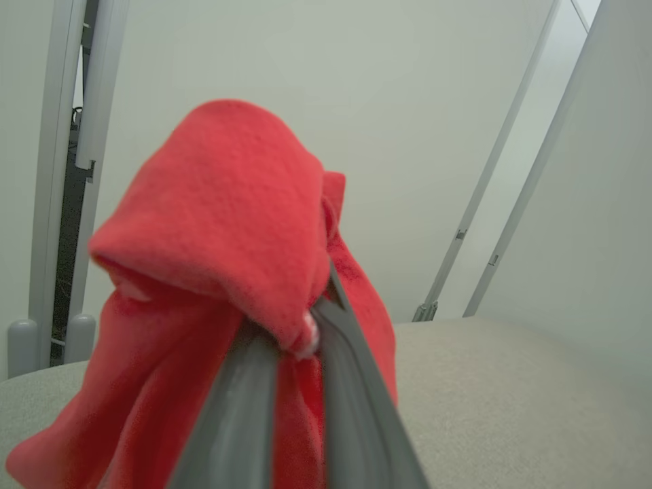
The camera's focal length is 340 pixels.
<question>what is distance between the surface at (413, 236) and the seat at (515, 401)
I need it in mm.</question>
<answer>~632 mm</answer>
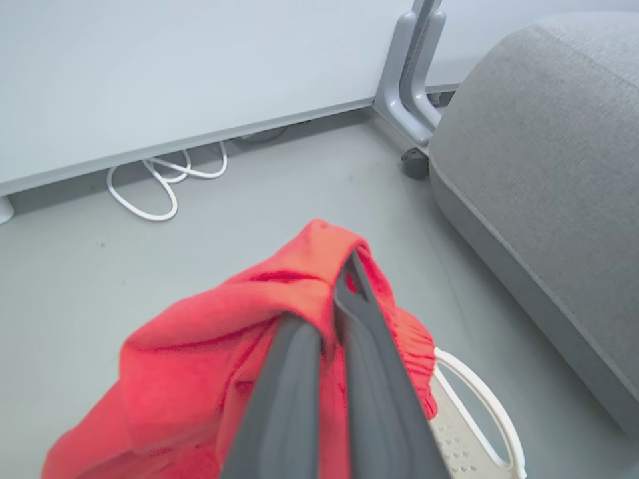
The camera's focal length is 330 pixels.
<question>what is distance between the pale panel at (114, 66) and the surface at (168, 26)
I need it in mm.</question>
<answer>~83 mm</answer>
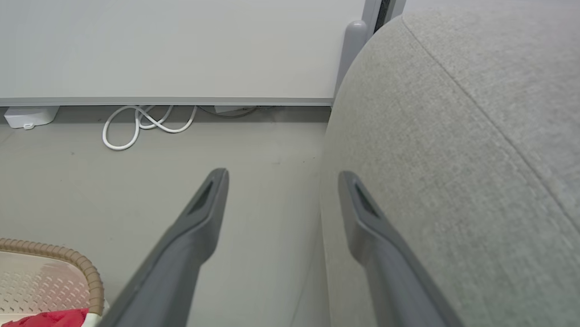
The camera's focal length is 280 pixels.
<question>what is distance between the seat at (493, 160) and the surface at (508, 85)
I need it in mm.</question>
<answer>~48 mm</answer>
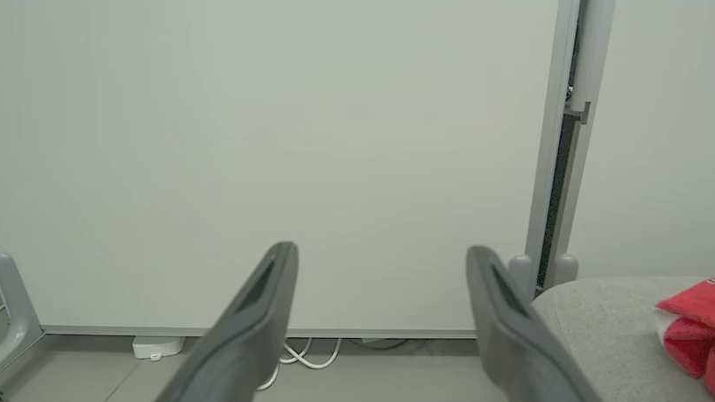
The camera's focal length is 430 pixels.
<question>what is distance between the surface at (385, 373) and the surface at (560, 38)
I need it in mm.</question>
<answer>~650 mm</answer>
